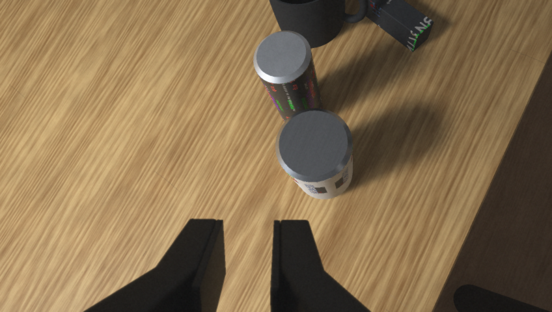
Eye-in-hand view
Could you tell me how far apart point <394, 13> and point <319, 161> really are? 0.231 metres.
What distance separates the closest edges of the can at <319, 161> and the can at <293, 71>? 0.024 metres.
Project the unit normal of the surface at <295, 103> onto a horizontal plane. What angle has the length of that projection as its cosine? 0°.
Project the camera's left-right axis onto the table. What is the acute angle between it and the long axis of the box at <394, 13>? 49°.
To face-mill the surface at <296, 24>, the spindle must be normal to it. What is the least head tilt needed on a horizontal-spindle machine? 1°.
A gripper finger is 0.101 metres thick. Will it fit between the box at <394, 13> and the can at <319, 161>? Yes.
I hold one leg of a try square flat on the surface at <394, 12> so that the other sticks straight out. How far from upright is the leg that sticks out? 0°.
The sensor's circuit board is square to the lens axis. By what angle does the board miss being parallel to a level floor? 19°.
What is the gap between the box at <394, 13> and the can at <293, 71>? 0.120 metres.
